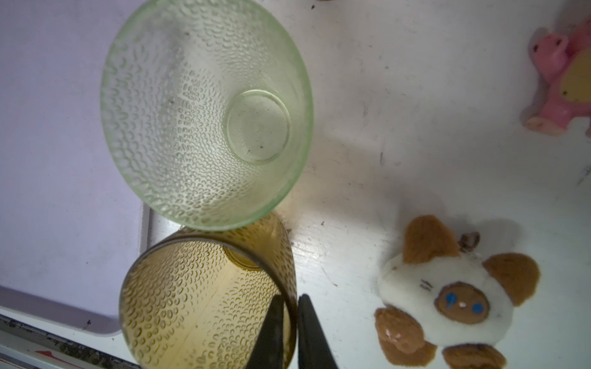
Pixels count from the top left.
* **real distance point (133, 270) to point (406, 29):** 18.2 centimeters
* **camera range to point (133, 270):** 8.4 centimeters
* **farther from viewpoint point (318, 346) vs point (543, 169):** point (543, 169)
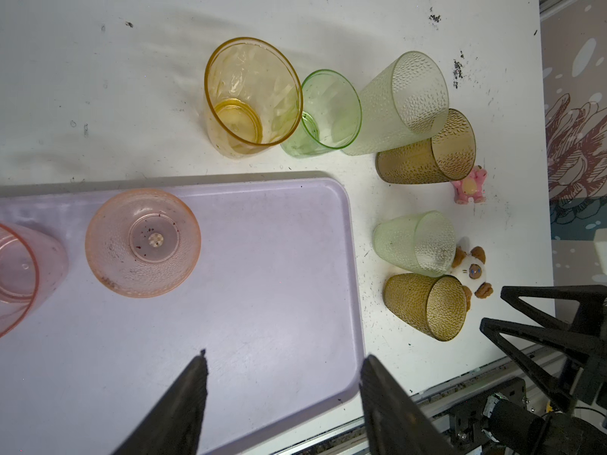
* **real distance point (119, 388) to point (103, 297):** 8.3 centimeters
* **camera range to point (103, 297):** 22.5 centimeters
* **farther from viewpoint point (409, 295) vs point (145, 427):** point (409, 295)
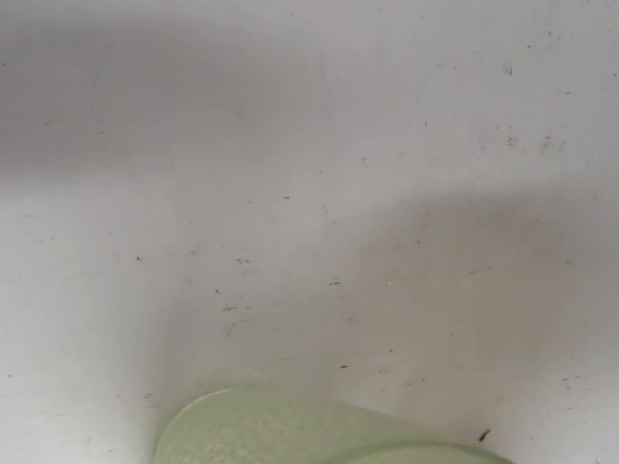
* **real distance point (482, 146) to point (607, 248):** 6.3 centimeters
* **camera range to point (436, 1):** 23.7 centimeters
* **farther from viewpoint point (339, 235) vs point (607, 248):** point (607, 248)
